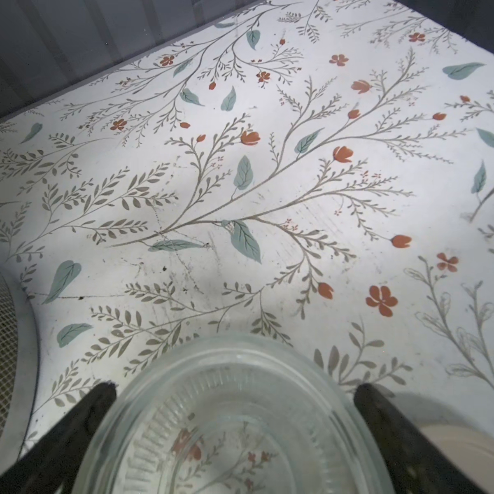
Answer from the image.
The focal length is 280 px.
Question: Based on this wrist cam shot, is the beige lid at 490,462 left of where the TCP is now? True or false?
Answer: False.

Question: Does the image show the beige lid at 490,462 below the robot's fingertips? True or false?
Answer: True.

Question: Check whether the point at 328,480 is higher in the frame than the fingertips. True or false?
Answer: False.

